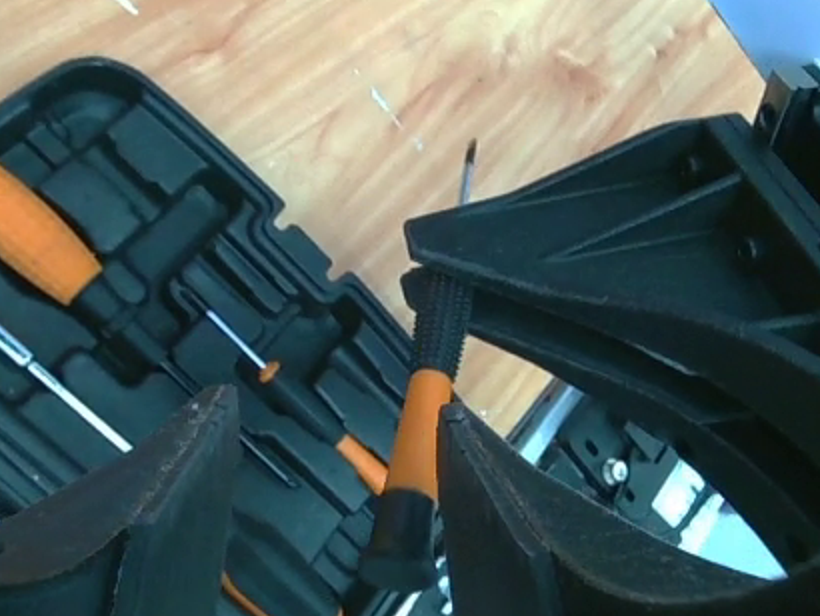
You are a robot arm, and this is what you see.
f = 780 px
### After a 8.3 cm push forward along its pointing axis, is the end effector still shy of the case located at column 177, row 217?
yes

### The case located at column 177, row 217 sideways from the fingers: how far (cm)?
7.5 cm to the left, roughly.

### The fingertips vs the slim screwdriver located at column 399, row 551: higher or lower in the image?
In the image, the fingertips appear higher than the slim screwdriver located at column 399, row 551.

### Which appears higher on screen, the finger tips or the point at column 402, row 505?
In the camera image, the finger tips appear higher than the point at column 402, row 505.

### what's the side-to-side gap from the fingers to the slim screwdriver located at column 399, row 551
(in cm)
1.3 cm to the right or so.

